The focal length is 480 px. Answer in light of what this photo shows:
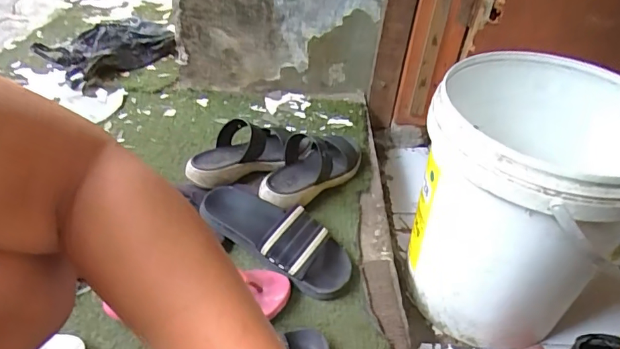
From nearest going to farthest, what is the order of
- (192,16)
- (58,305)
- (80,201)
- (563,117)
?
(80,201) → (58,305) → (563,117) → (192,16)

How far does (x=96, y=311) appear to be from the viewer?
0.671 m

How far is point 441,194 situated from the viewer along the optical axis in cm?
65.9

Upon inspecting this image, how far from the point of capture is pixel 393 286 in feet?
2.298

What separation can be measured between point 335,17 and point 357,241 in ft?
1.831

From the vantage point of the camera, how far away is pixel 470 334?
28.55 inches

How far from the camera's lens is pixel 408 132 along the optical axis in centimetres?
115.9

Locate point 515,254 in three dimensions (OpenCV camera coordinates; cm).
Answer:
(26.0, 10.1, 59.3)

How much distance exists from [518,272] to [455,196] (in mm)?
128

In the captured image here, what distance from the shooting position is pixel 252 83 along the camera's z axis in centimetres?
118.2

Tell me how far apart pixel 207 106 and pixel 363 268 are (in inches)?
25.09

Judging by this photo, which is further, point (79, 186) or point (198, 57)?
point (198, 57)

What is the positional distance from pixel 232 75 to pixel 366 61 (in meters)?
0.326

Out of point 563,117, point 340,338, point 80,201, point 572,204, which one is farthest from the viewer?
point 563,117

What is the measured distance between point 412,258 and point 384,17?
530 millimetres

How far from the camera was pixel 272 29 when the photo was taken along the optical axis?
44.34 inches

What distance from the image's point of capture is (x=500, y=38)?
946 mm

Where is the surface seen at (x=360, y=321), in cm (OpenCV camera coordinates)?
(7.2, 20.7, 66.1)

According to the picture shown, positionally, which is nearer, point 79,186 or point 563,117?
point 79,186

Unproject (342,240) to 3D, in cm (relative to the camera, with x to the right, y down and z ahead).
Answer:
(5.4, 11.0, 78.0)

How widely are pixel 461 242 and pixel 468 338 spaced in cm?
18.8

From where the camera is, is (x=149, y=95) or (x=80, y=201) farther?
(x=149, y=95)

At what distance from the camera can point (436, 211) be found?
677 millimetres
